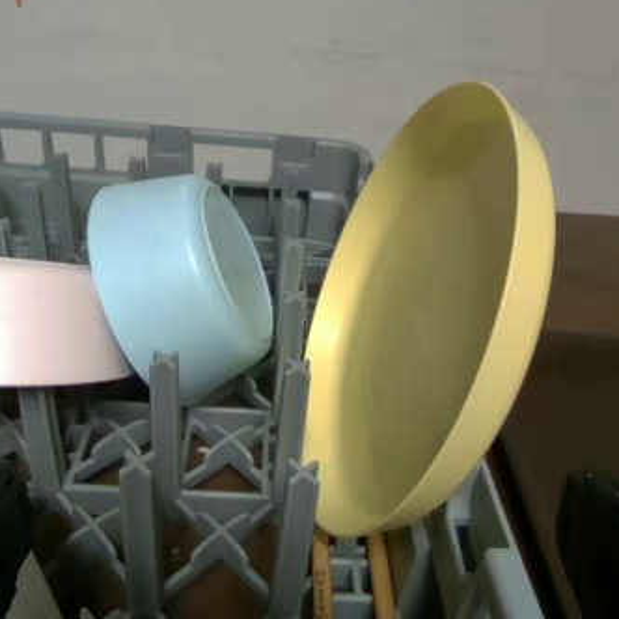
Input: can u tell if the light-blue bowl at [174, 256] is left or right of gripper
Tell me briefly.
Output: The light-blue bowl at [174, 256] lies to the gripper's left.
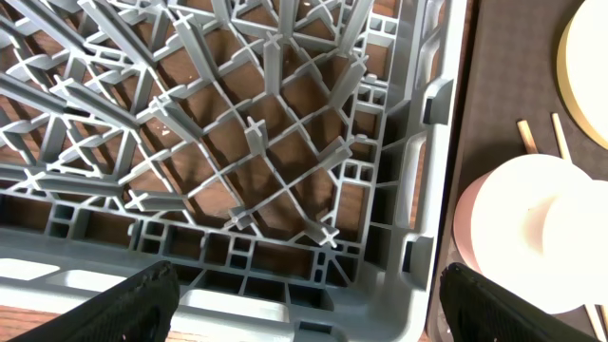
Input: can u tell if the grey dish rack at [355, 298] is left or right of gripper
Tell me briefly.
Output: The grey dish rack at [355, 298] lies to the gripper's right.
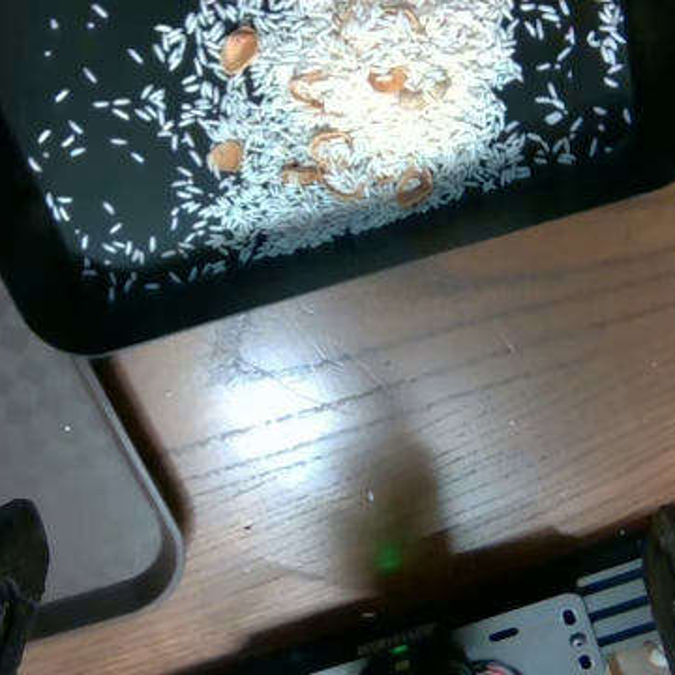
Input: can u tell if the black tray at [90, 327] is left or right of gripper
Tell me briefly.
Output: The black tray at [90, 327] lies to the gripper's left.
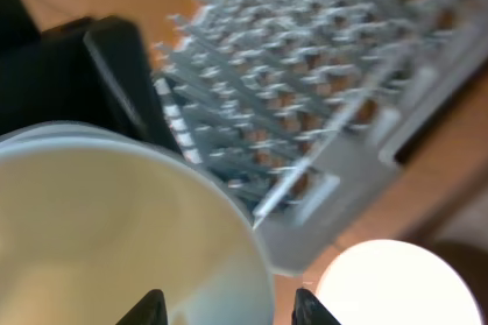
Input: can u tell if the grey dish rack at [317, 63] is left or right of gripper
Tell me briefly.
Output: The grey dish rack at [317, 63] lies to the gripper's right.
